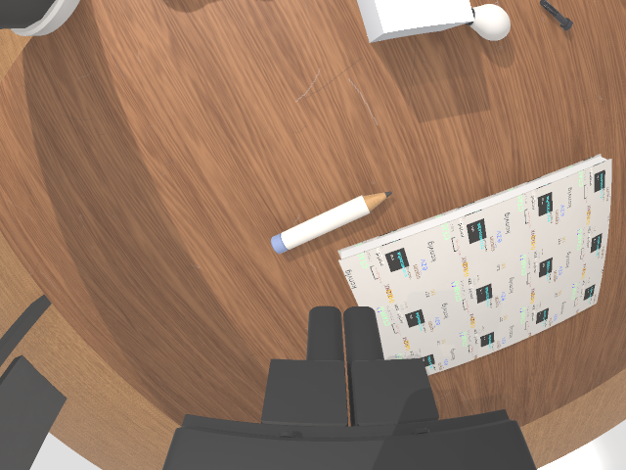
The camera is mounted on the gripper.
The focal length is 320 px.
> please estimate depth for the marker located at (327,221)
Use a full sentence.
From the lens, the marker located at (327,221) is about 21.2 cm away.
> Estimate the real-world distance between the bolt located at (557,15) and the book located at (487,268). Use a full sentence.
A string stretched from the bolt located at (557,15) to the book located at (487,268) would measure 20.0 cm.
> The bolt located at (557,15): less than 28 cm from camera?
Yes.
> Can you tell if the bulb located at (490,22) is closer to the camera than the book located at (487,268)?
Yes.
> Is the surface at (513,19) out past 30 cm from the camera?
No.
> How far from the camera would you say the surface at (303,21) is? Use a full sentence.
Relative to the camera, the surface at (303,21) sits at a depth of 16.3 cm.
